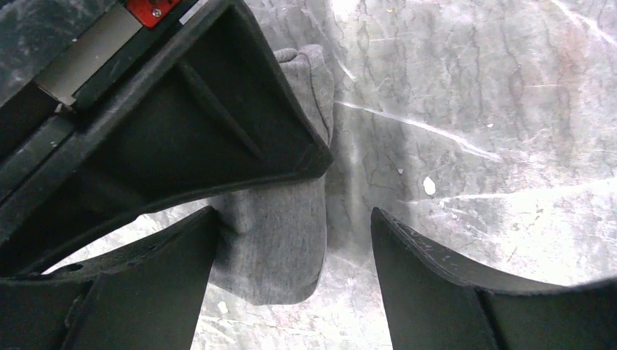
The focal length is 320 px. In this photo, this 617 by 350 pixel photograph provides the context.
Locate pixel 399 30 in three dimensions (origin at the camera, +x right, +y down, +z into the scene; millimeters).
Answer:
(44, -69, 148)

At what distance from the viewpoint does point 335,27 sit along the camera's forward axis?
157 mm

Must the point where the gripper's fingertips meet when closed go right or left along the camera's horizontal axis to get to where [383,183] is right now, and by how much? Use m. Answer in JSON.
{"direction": "right", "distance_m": 0.044}

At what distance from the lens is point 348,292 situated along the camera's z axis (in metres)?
0.170

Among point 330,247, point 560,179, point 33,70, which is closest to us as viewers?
point 33,70

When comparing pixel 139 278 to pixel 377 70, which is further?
pixel 377 70

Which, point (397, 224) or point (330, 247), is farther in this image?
point (330, 247)

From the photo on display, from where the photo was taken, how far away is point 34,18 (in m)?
0.061

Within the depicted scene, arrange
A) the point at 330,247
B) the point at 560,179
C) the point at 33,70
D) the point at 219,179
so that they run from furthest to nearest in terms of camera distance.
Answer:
the point at 330,247 > the point at 560,179 > the point at 219,179 > the point at 33,70

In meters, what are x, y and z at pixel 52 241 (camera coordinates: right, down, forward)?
(-0.063, 0.016, 0.077)

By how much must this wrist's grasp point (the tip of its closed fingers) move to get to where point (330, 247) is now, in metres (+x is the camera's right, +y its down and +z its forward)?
(0.019, 0.021, 0.021)

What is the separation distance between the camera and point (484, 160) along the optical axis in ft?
0.470

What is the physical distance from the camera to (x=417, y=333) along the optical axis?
0.284ft

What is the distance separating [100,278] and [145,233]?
0.158 m

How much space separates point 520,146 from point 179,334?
6.14 inches

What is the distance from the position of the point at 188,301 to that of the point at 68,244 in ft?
0.150

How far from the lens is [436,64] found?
145 mm

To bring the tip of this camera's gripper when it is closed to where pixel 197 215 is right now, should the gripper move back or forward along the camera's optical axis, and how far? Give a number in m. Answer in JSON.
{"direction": "back", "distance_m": 0.024}

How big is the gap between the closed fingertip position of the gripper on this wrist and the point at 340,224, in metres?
0.031

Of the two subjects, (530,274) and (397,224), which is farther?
(530,274)

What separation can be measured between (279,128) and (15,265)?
0.082 m

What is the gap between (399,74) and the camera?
0.150 m

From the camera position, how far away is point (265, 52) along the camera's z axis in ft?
0.308

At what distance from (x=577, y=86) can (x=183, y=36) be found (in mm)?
153

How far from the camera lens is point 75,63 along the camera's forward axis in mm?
74

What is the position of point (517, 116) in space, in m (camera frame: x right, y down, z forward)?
(0.093, -0.027, 0.137)

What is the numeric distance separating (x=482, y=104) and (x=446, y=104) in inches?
0.59
